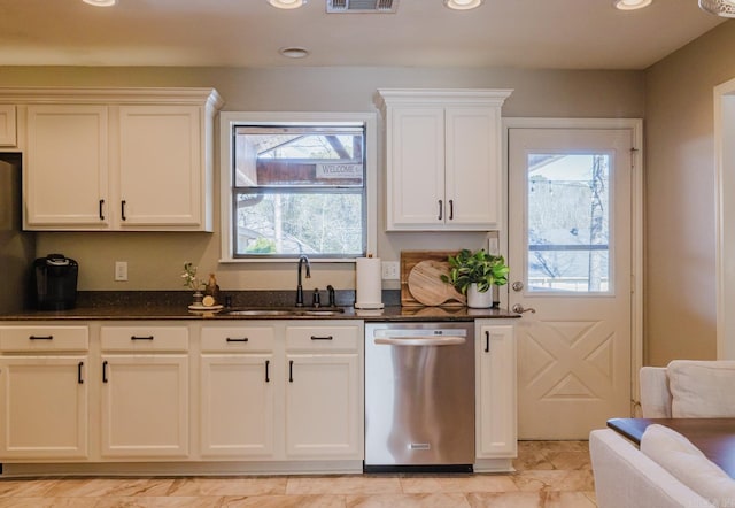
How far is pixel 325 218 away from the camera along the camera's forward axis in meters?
3.55

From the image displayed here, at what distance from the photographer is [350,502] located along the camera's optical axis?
267 cm

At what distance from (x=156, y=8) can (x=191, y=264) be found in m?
1.51

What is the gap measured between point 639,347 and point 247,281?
2.58 metres

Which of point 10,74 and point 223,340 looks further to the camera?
point 10,74

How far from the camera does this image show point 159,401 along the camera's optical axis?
293cm

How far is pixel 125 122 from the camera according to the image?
3188 millimetres

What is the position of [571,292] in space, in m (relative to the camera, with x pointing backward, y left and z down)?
(-3.55, -1.34, 0.25)

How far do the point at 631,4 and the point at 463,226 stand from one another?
1404 millimetres

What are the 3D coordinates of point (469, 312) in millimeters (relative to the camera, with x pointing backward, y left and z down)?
(-3137, -588, 336)

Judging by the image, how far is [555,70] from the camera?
11.7 feet

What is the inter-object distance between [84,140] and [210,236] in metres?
0.91

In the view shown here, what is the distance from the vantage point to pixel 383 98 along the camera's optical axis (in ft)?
10.6

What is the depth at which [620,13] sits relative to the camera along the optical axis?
271 centimetres

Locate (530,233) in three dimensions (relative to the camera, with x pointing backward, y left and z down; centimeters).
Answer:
(-355, -106, -13)

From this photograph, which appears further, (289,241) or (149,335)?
(289,241)

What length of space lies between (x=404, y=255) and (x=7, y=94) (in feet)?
8.33

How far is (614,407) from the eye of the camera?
3.57m

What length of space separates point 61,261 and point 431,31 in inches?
98.7

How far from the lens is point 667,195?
3.31m
